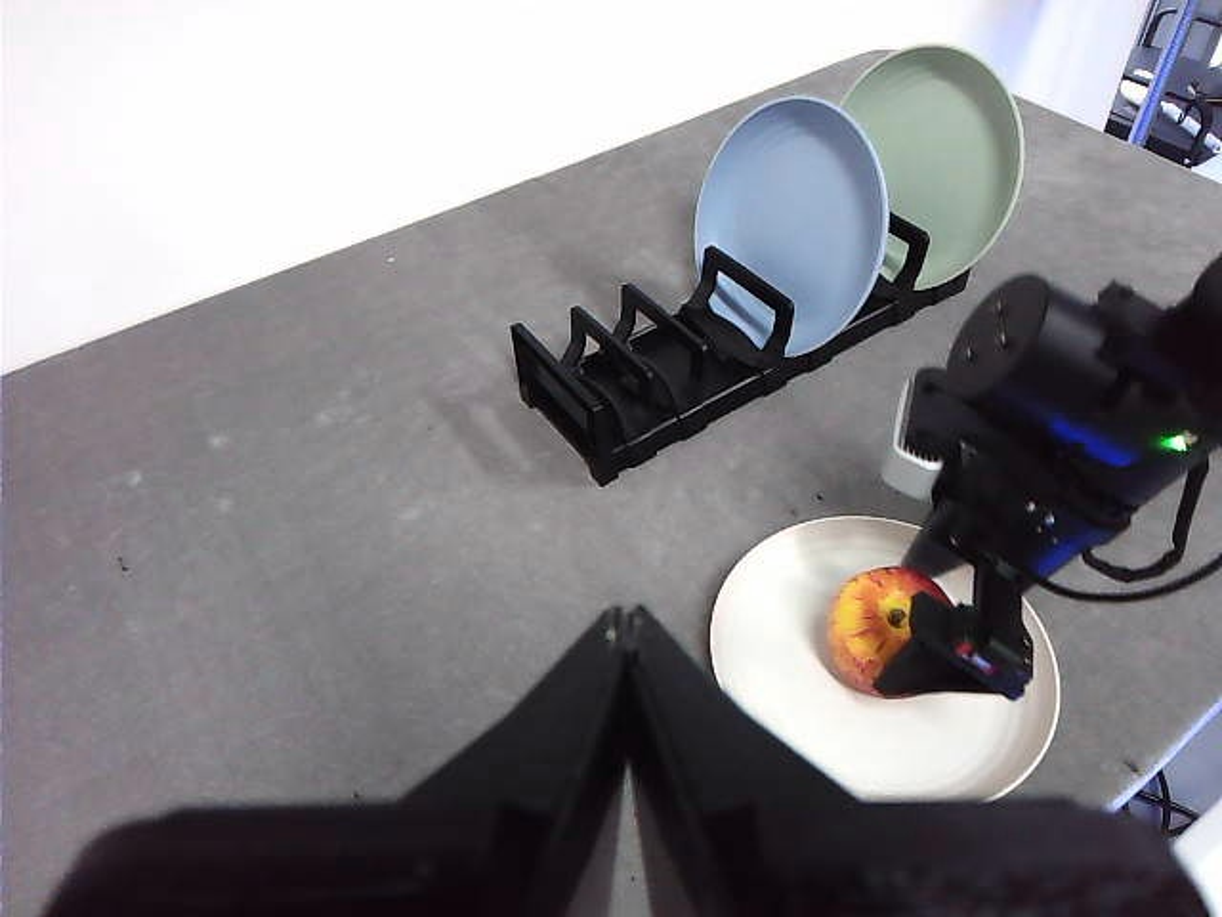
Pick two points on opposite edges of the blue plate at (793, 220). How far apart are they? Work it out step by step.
Physical size ≈ 13.4 cm
Edge pixels: (751, 267), (869, 144)
Size in pixels = √((869 − 751)² + (267 − 144)²) = 170 px
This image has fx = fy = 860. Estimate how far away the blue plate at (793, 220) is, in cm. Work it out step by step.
Depth = focal length × physical size ÷ size in pixels = 860 × 13.4 ÷ 170 = 67.8 cm
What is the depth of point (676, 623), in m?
0.562
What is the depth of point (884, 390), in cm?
70.2
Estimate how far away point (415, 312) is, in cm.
79.2
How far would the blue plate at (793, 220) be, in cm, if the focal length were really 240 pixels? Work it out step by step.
Depth = focal length × physical size ÷ size in pixels = 240 × 13.4 ÷ 170 = 18.9 cm
